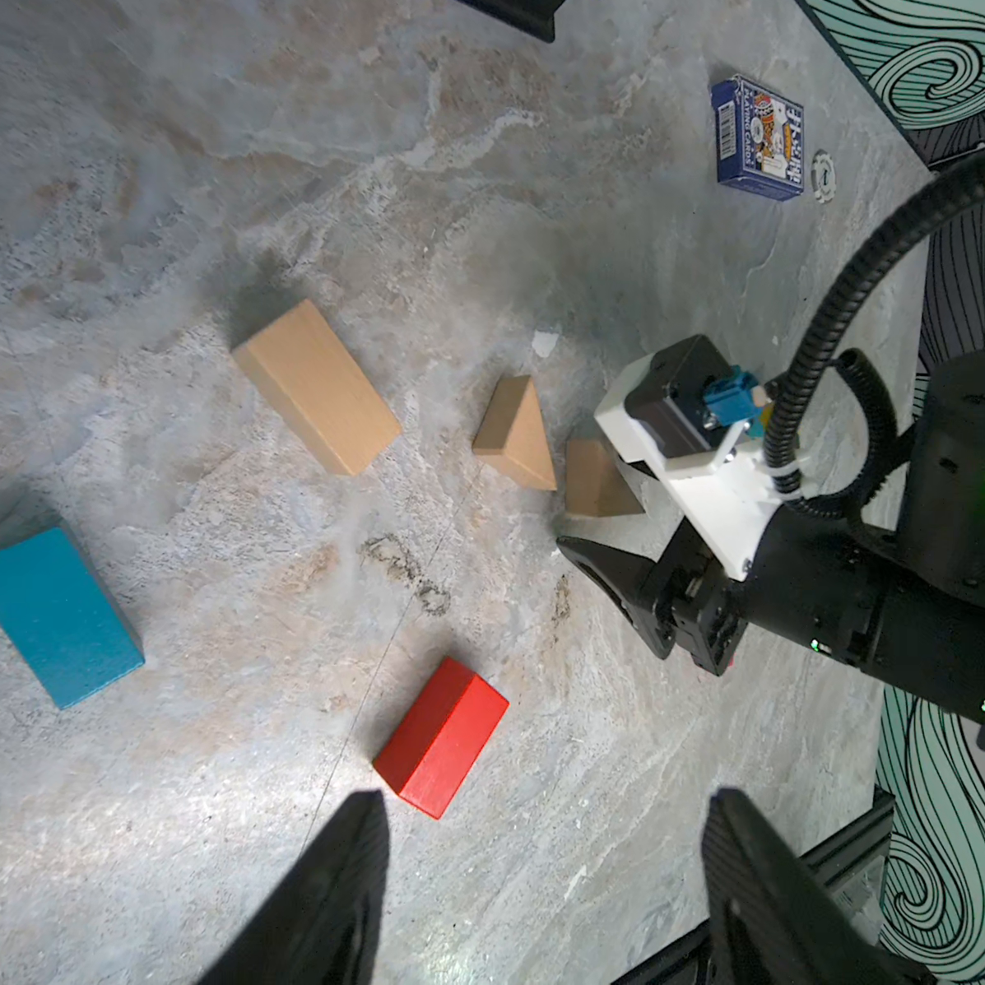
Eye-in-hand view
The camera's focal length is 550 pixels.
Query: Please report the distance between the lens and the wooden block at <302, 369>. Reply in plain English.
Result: The estimated depth of the wooden block at <302, 369> from the camera is 20.6 centimeters.
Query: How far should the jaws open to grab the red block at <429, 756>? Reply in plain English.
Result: Width-wise, the red block at <429, 756> comes in at 3.8 centimeters.
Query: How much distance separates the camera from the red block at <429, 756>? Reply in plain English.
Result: The camera sees the red block at <429, 756> at a depth of 25.1 centimeters.
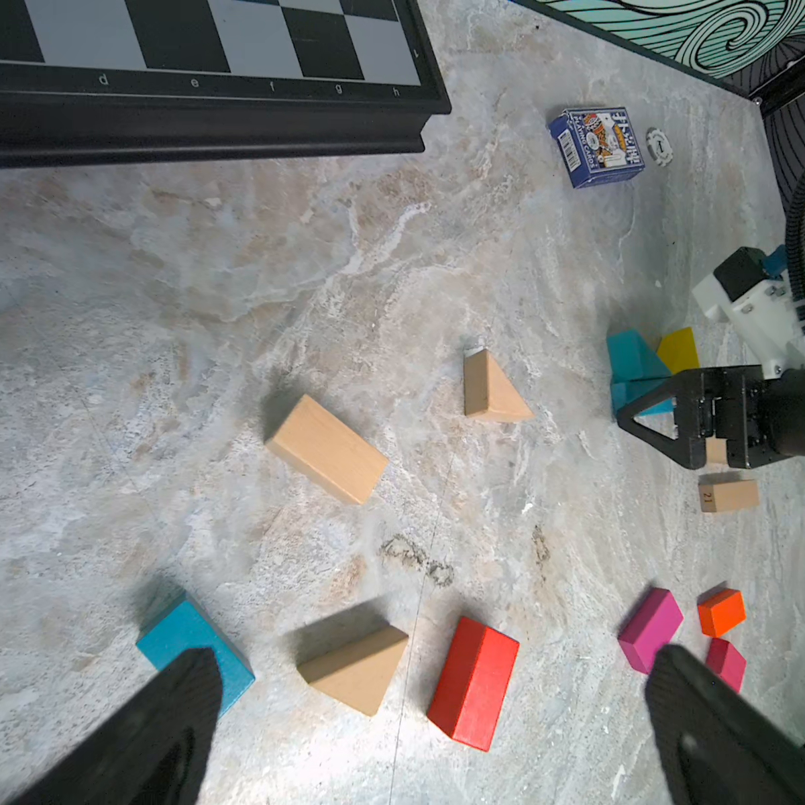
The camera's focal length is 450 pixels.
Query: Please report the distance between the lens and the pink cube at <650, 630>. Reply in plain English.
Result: The estimated depth of the pink cube at <650, 630> from the camera is 35.3 centimeters.
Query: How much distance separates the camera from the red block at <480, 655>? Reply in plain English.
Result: The camera sees the red block at <480, 655> at a depth of 26.5 centimeters.
